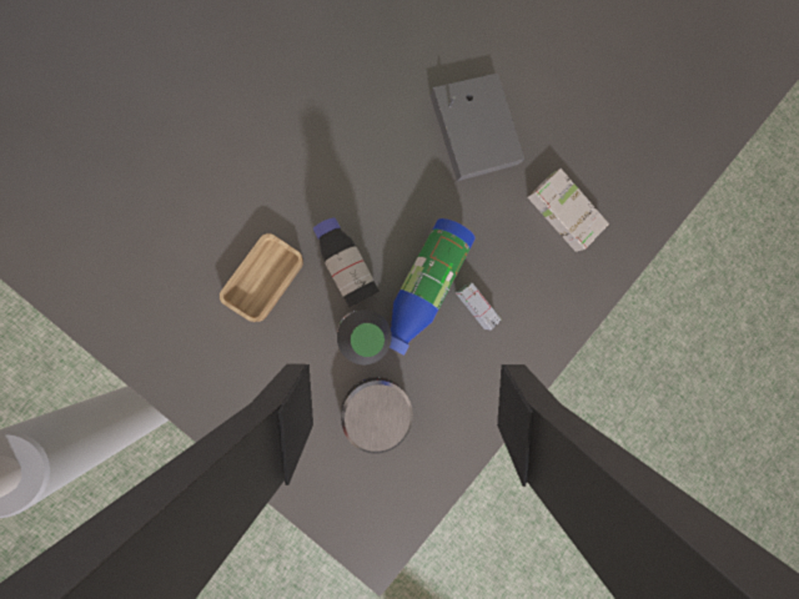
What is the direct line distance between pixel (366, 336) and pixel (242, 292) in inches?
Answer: 8in
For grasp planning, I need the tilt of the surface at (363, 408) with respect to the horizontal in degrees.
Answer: 0 deg
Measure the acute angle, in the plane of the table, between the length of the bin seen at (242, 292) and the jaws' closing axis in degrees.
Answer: 56 deg
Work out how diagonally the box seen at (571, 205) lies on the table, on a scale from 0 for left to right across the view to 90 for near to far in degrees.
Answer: 46 deg
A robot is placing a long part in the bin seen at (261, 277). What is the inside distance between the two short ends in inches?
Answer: 4in
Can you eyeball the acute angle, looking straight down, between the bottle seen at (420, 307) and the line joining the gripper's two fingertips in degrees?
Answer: 62 deg
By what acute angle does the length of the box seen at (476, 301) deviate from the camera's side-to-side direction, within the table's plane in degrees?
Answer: 50 deg
